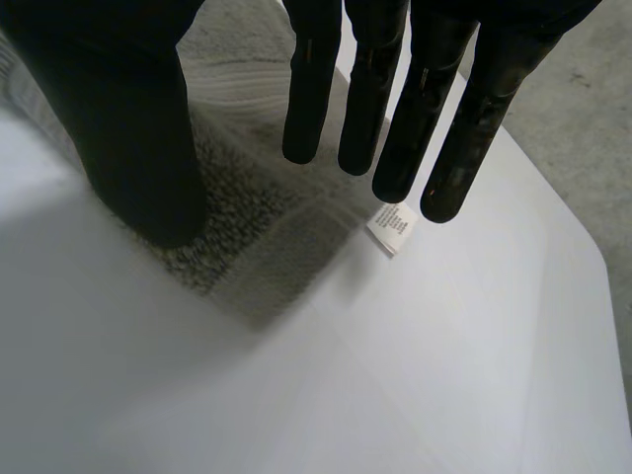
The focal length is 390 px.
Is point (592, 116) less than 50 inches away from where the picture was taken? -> yep
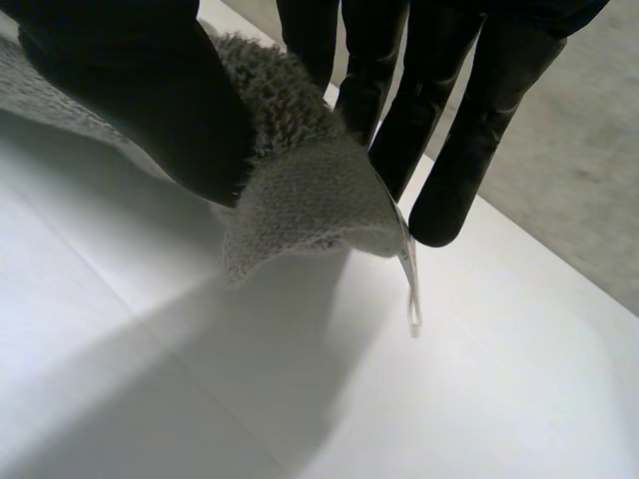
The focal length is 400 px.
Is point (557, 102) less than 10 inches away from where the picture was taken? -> nope
